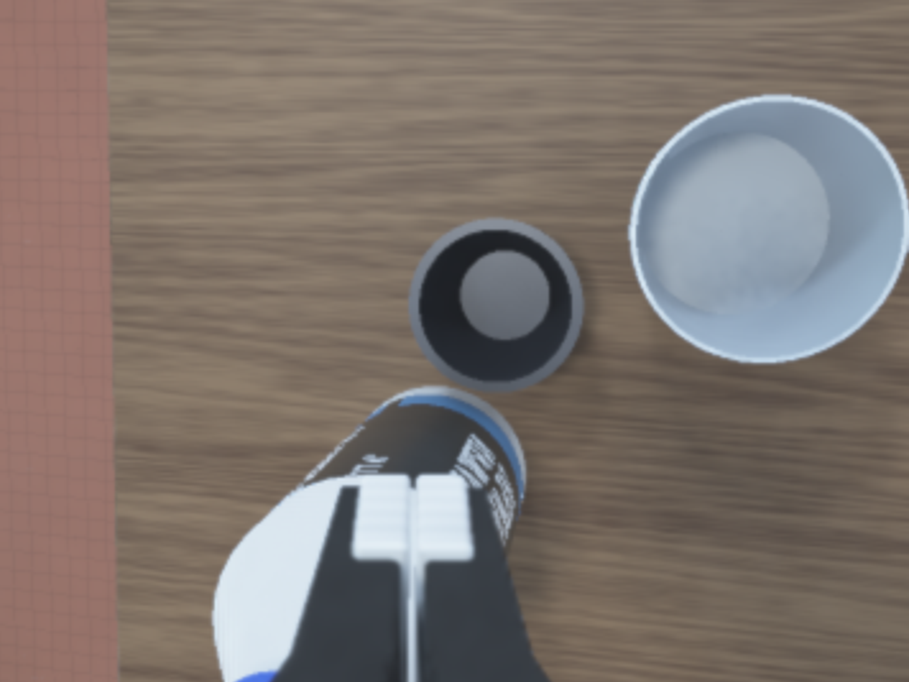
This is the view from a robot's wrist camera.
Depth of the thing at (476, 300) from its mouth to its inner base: 3.6 centimetres
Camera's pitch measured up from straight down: 12 degrees
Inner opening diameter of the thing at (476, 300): 5.0 centimetres
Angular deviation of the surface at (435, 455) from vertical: 0 degrees
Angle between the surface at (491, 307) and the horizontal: 0 degrees
